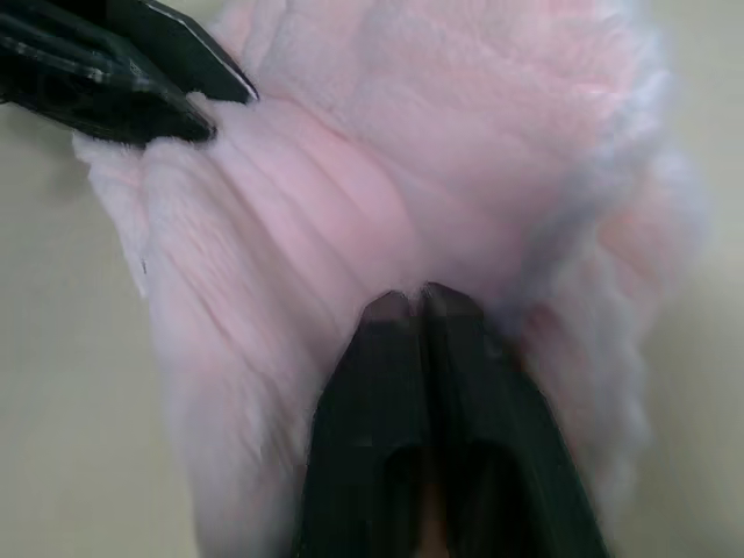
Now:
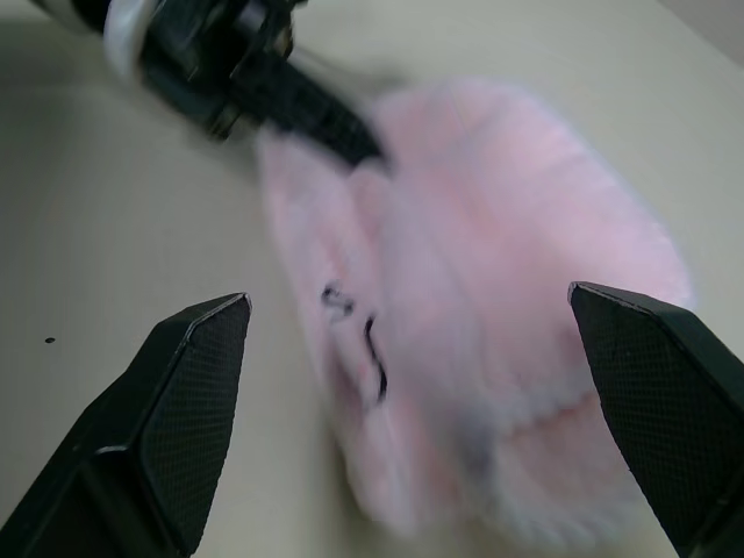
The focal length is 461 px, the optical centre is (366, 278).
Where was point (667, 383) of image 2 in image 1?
on the gripper
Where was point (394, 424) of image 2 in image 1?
hidden
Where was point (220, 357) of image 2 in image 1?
on the gripper
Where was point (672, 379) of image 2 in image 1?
on the gripper
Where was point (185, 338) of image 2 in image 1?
on the gripper
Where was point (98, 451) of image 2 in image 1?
on the gripper
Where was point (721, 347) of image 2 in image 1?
on the gripper
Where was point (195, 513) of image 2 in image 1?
on the gripper
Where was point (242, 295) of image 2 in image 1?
on the gripper
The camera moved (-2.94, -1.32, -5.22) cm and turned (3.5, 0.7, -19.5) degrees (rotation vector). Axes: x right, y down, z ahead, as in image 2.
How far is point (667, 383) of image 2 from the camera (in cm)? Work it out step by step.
In image 1: it moves with the camera, so can't triangulate
Depth by eye ~ 7.1 cm
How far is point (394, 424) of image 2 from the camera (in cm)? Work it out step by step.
In image 1: hidden, so can't triangulate
Depth by eye ~ 13.4 cm
